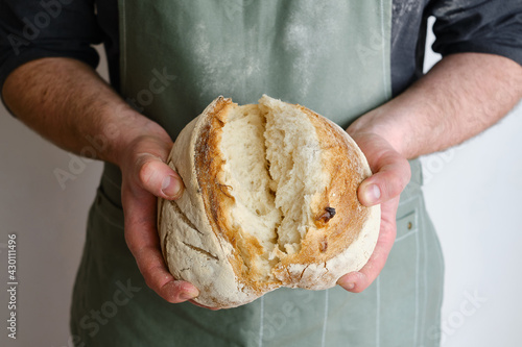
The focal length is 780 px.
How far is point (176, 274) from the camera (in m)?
0.784
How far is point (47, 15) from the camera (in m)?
0.973
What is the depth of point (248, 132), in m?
0.820
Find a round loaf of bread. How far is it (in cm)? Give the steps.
Location: (264, 202)
Endpoints: (160, 231), (371, 173)
Size in pixels = √((371 - 160)² + (231 - 173)²) = 219 px
Actual size ≈ 21.5 cm
Depth = focal length · actual size / size in pixels = 780 · 21.5 / 219 = 76.6 cm
